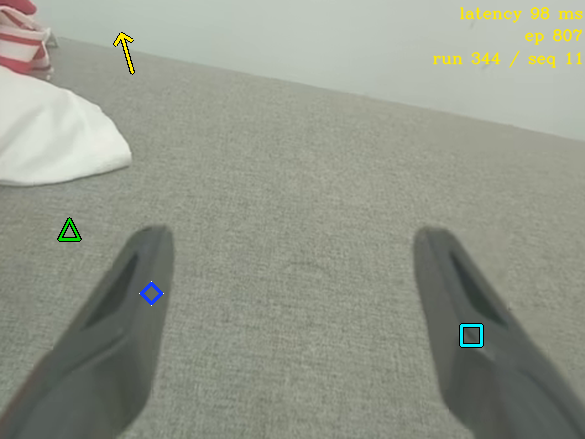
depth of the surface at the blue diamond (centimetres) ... 9.3
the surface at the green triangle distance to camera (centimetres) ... 27.1
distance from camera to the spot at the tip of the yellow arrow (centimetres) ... 65.0
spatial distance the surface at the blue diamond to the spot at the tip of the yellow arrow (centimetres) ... 61.9
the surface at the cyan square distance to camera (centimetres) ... 8.5
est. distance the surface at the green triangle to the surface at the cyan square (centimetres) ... 22.5
